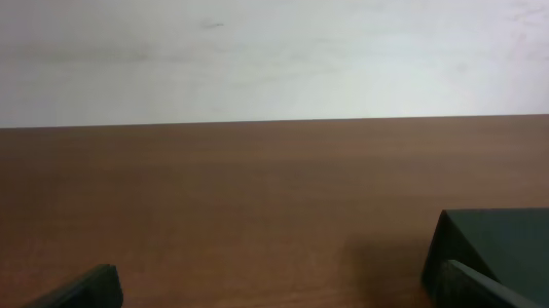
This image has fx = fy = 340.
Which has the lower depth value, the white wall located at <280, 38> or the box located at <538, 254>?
The box
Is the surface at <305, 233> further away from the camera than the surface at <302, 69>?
No
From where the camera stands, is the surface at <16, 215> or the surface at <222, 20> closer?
The surface at <16, 215>
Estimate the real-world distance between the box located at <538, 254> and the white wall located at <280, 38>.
18.7 inches
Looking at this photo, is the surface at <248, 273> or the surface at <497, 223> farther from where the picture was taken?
The surface at <248, 273>
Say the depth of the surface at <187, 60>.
22.9 inches
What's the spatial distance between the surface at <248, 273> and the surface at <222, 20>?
16.4 inches
